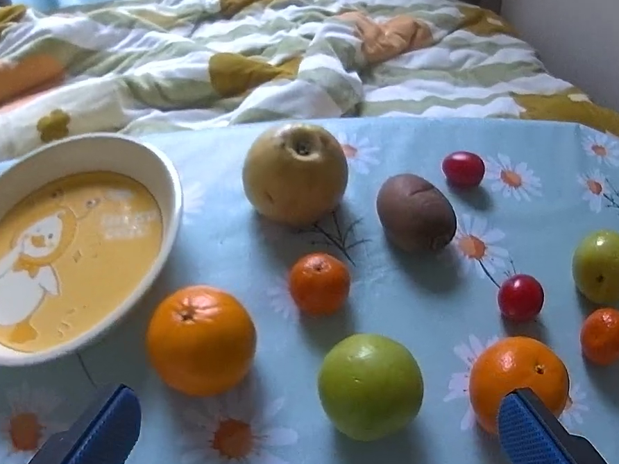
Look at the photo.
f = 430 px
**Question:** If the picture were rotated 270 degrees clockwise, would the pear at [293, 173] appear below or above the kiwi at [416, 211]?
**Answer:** below

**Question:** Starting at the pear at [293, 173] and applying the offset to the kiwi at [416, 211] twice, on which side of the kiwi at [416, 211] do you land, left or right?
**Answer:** right

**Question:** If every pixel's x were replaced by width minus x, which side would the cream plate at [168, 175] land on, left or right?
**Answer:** right

